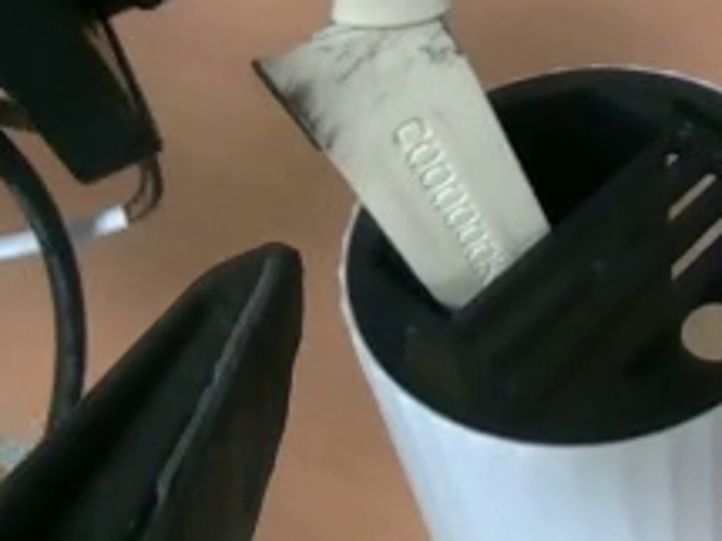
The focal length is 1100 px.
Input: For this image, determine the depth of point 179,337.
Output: Approx. 11.3 centimetres
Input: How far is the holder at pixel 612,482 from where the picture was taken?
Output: Approx. 29.9 centimetres
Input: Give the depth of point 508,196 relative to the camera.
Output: Approx. 32.7 centimetres
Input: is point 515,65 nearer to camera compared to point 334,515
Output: No
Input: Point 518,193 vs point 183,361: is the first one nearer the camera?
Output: No
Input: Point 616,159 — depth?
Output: Approx. 35.3 centimetres
